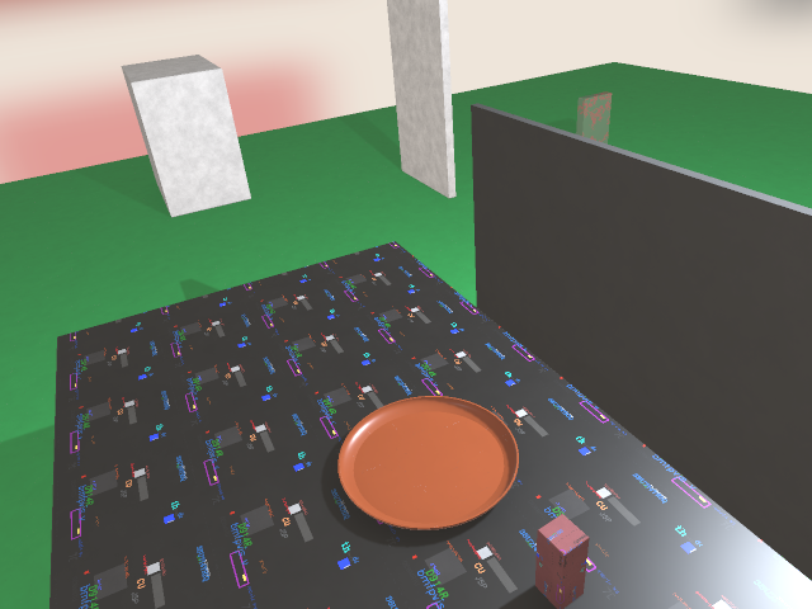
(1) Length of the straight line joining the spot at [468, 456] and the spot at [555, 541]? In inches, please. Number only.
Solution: 9.6
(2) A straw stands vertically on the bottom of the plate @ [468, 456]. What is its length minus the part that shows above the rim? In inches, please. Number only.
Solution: 0.6
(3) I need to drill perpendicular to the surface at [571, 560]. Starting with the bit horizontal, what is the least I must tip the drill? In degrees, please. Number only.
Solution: 0
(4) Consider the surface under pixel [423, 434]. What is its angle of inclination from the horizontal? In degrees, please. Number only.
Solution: 0
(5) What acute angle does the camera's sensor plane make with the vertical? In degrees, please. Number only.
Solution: 31
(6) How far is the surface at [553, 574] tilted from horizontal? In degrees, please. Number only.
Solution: 90
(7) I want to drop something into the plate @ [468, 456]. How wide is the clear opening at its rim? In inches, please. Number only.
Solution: 9.6
